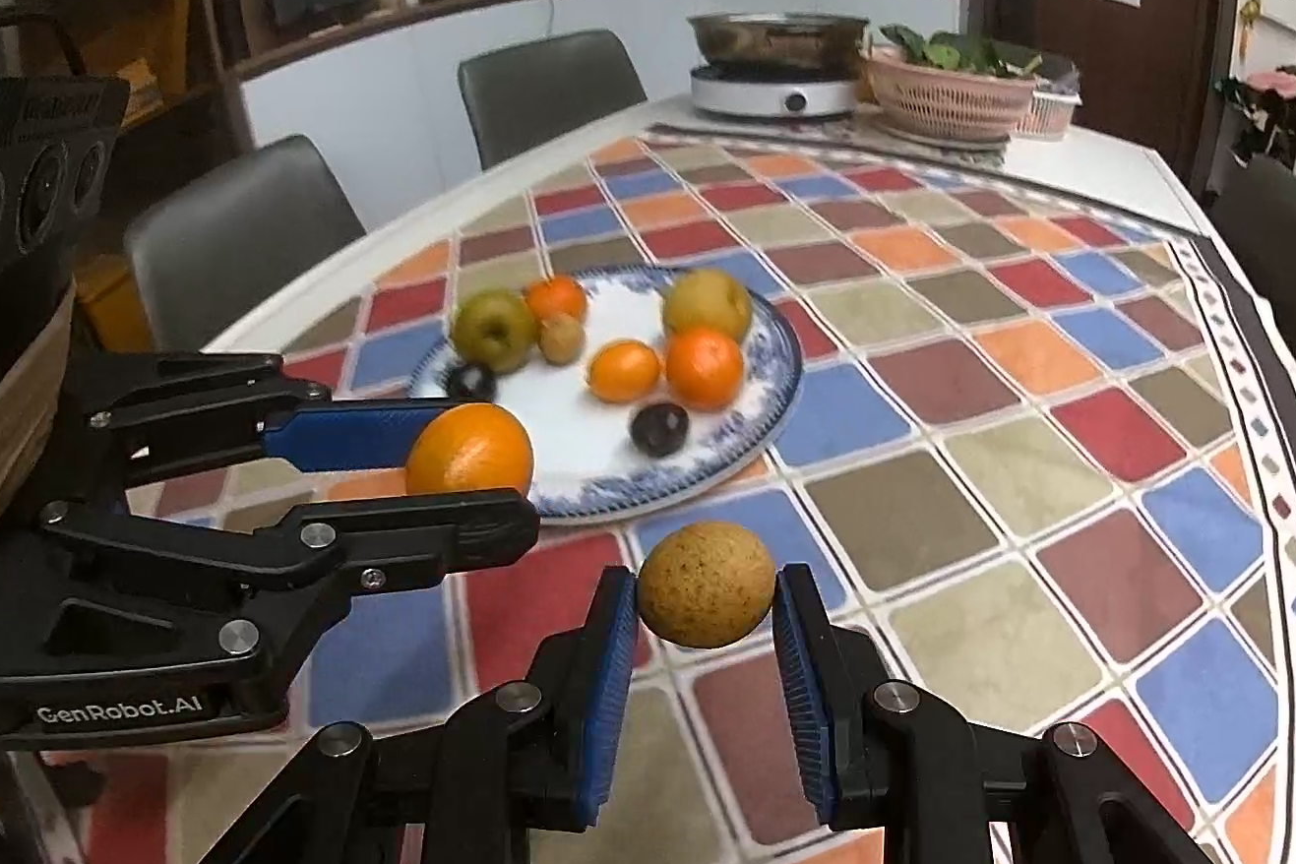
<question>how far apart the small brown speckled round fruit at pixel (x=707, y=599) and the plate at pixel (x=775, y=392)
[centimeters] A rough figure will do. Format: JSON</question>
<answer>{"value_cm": 19}</answer>
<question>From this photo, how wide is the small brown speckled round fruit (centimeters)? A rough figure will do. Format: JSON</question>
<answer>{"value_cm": 3}</answer>
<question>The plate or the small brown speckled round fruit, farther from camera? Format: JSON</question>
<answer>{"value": "plate"}</answer>
